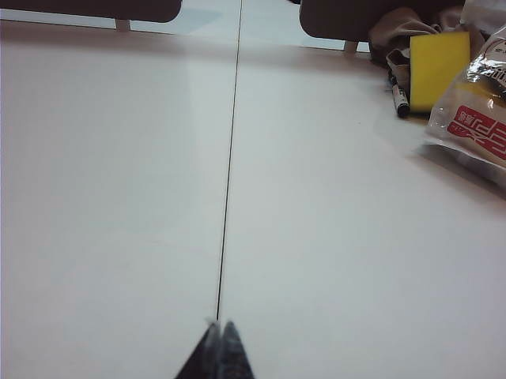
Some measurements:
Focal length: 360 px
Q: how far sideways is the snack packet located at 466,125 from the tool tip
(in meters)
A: Right 0.211 m
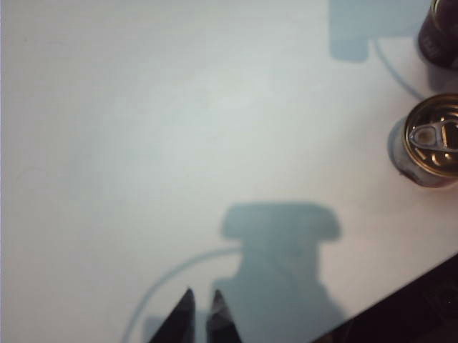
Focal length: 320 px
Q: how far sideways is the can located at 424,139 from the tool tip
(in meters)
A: Right 0.124 m
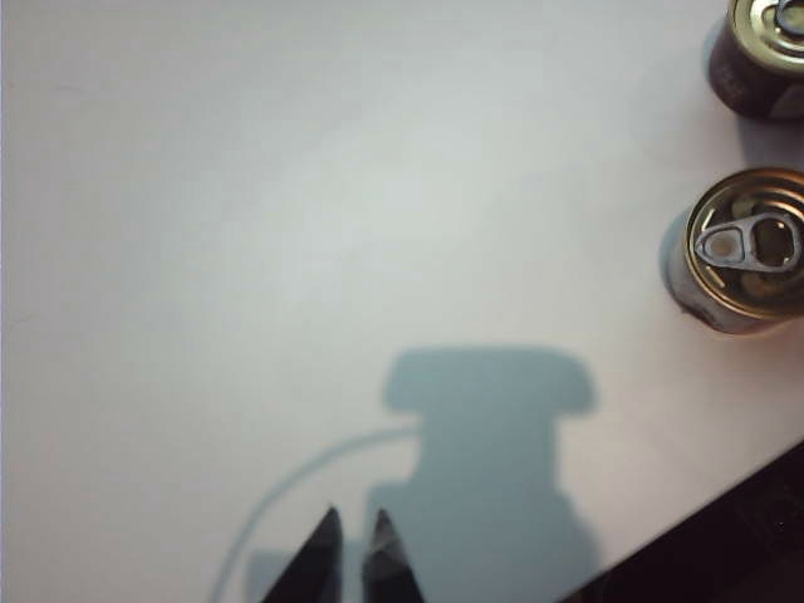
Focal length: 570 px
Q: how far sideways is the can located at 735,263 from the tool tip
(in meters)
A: Right 0.118 m
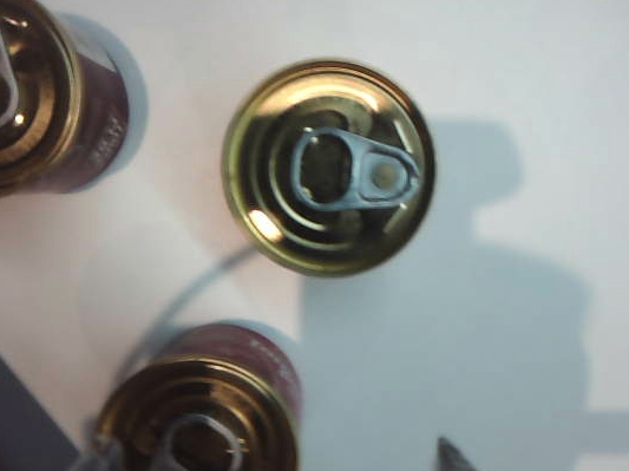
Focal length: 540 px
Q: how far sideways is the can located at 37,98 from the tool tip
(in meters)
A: Left 0.065 m
